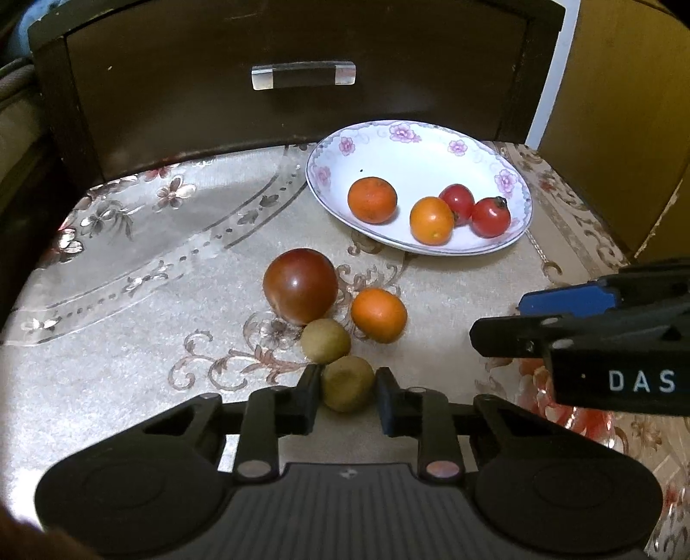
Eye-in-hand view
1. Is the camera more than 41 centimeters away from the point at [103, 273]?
nope
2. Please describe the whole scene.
A black gripper reaches over a table covered with a shiny floral-patterned covering, where several round fruits in dark red, orange and greenish-brown lie. Behind them, a white plate with pink flowers holds two orange and two small red fruits. A dark brown panel with a metallic handle stands in the background.
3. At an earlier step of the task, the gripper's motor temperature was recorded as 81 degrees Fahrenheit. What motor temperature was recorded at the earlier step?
The recorded motor temperature was 81 degrees Fahrenheit.
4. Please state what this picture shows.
The picture shows a black gripper at a round greenish-brown item on a patterned table covering, with other round fruits nearby and on a floral white plate.
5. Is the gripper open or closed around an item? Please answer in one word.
Closed
